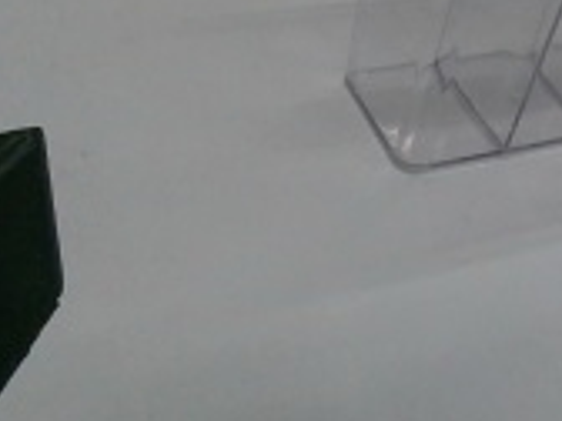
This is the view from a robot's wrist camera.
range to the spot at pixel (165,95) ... 27.7 cm.
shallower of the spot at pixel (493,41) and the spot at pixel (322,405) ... The spot at pixel (322,405).
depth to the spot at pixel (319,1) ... 32.9 cm.
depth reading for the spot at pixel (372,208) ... 24.5 cm.
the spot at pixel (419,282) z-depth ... 22.6 cm.
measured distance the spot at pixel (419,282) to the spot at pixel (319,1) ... 15.9 cm.
